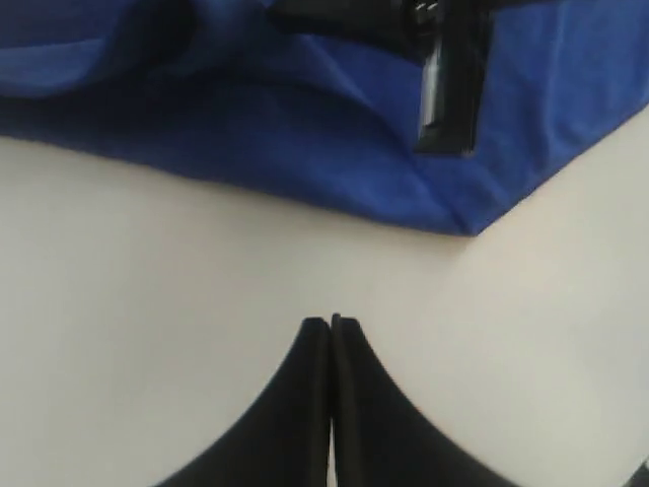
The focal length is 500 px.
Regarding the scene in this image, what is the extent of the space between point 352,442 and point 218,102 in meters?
0.21

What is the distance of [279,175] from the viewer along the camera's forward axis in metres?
0.26

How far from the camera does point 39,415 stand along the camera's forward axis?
0.20 meters

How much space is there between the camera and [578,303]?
35.2 cm

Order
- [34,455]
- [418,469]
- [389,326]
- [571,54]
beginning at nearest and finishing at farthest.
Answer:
[418,469], [34,455], [389,326], [571,54]

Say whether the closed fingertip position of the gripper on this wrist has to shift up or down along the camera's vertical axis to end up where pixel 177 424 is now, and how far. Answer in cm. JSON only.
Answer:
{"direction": "down", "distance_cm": 5.8}

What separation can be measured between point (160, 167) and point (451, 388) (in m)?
0.20

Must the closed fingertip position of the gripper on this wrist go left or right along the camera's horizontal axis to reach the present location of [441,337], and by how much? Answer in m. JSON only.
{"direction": "right", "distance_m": 0.069}

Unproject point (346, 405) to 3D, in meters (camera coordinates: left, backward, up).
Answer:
(-0.004, -0.080, -0.029)

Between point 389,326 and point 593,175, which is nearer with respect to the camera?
point 389,326

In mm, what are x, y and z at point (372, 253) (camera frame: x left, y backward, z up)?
(-28, -281, -18)

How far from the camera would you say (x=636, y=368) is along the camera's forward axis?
0.37 metres

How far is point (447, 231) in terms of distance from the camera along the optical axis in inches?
11.88

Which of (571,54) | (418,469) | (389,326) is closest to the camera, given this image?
(418,469)

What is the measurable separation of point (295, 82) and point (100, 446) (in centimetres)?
19.2

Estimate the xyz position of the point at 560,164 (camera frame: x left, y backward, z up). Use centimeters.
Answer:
(-16.6, -35.2, 3.9)

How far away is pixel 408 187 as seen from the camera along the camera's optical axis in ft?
0.95

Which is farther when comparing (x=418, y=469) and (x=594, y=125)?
(x=594, y=125)

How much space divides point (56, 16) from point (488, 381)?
0.986 feet

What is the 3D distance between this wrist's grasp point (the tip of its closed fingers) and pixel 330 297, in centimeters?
14.6

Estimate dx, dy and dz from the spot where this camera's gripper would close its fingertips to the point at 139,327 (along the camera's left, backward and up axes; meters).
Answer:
(0.082, -0.100, -0.015)

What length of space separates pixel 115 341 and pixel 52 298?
0.03m

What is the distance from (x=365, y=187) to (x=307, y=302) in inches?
2.82

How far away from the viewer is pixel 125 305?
0.22m

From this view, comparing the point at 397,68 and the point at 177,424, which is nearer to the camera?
the point at 177,424

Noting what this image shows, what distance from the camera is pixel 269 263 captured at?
25.2cm

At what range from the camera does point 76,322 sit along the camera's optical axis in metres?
0.21
